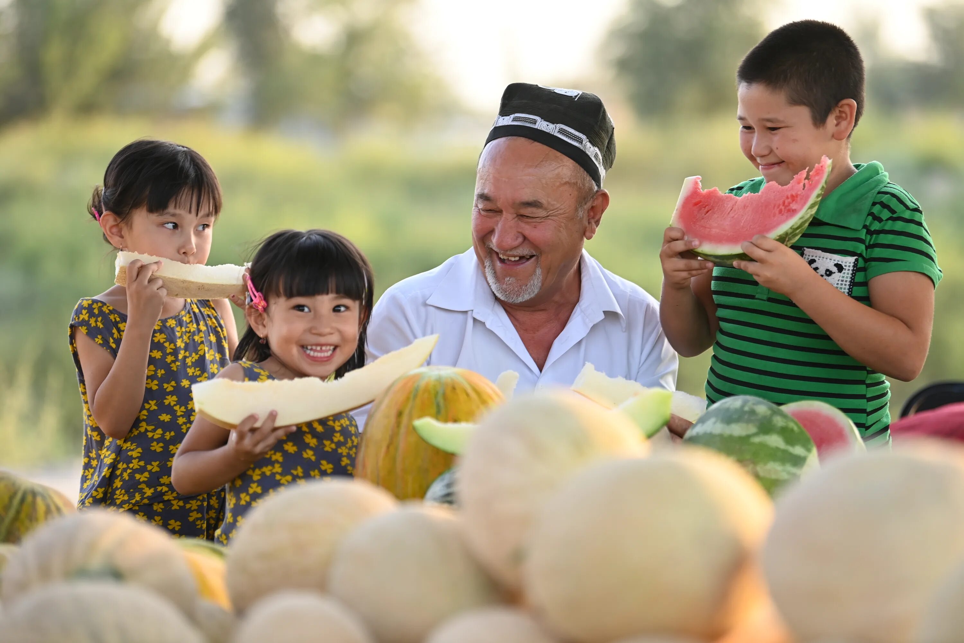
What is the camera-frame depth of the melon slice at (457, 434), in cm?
339.9
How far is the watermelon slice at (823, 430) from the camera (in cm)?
350.5
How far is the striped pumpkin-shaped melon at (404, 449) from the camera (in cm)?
355.1
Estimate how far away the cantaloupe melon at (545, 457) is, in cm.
228.8
